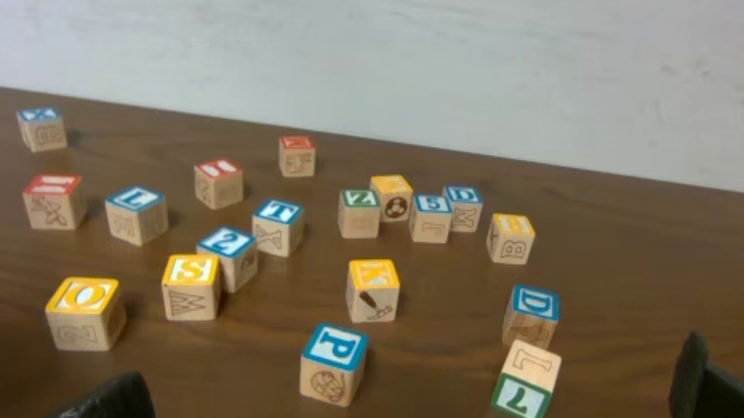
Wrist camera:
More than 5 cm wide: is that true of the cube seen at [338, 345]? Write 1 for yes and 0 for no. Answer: 0
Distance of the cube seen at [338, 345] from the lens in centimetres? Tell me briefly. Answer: Depth: 28.7 cm.
